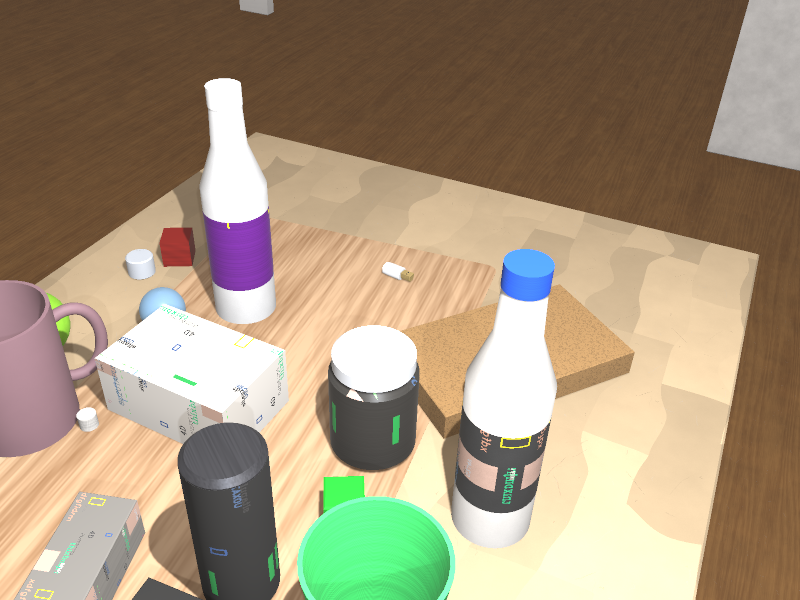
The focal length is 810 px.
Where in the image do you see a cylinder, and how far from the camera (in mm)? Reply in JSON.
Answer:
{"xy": [140, 264], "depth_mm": 828}

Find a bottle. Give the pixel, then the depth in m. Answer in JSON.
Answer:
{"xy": [236, 212], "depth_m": 0.712}

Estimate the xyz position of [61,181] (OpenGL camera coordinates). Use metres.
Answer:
(-1.003, 0.351, -2.386)

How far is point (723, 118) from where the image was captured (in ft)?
8.516

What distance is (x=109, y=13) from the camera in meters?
3.627

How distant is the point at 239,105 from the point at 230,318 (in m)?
0.213

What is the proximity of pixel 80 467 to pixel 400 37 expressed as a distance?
3133 mm

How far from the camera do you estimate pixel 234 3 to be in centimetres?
379.9

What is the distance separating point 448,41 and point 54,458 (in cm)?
312.2

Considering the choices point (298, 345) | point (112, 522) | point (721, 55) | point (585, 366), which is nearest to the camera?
point (112, 522)

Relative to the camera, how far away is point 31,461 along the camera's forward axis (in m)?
0.639

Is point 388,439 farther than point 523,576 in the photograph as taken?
Yes

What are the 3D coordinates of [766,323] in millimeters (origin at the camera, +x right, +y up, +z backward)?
(881, -57, -1936)

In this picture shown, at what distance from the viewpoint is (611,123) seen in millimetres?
2837

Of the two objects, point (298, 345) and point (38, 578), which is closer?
point (38, 578)

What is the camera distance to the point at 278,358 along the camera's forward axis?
0.661 meters

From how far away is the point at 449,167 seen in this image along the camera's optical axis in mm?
2533

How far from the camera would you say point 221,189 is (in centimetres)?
70.1

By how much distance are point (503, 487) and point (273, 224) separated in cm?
49.5
